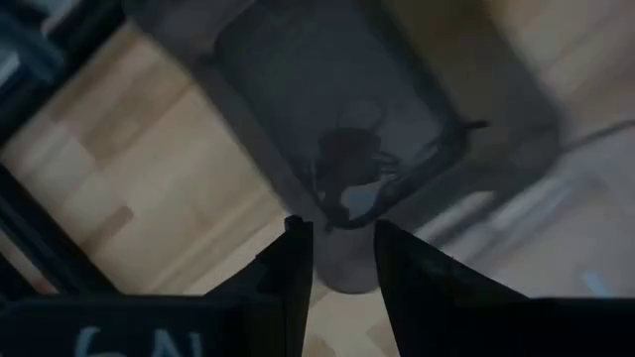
In the depth comparison of the surface at (287, 253) and the dark grey basket near (337, 99), the closer one is the surface at (287, 253).
The actual distance between the dark grey basket near (337, 99) and the surface at (476, 187) is close to 12 cm.
The estimated depth of the surface at (465, 233) from the camera is 24 cm.
Along the camera's viewing axis, the surface at (421, 26) is 22 cm out.
